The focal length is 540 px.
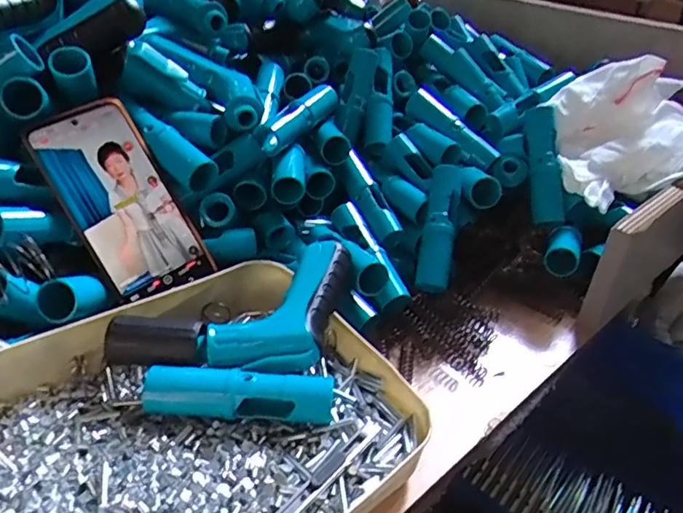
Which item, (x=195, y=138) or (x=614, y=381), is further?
(x=614, y=381)

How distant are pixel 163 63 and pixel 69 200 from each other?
144 mm

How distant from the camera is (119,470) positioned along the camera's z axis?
32.0 centimetres

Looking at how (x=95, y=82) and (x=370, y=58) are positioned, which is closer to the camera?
(x=95, y=82)

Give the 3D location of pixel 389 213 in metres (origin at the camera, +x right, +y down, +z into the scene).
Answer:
(0.046, -0.041, 0.530)

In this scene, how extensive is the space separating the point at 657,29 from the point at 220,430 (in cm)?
66.9

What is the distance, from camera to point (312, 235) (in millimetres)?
531

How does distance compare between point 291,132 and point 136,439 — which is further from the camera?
point 291,132

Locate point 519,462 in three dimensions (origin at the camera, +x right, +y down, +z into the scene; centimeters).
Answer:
(21.5, 24.8, 65.6)

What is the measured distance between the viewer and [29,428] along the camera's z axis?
0.348 meters

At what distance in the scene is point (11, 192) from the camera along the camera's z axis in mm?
389

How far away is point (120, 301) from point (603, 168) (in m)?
0.472

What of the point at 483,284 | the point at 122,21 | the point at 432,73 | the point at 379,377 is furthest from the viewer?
the point at 432,73

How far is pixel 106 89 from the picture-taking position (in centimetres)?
44.9

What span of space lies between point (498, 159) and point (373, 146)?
0.129 m

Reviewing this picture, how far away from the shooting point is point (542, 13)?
2.316ft

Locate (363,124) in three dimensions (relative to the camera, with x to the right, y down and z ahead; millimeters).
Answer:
(24, -140, 576)

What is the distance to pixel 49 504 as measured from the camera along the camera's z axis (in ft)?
0.979

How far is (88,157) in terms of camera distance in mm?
411

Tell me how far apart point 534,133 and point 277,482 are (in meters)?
0.419

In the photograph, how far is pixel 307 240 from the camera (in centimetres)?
53.0

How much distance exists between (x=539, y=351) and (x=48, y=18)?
50.7 cm

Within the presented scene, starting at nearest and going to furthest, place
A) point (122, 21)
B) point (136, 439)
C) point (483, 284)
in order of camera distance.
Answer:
point (136, 439) < point (122, 21) < point (483, 284)
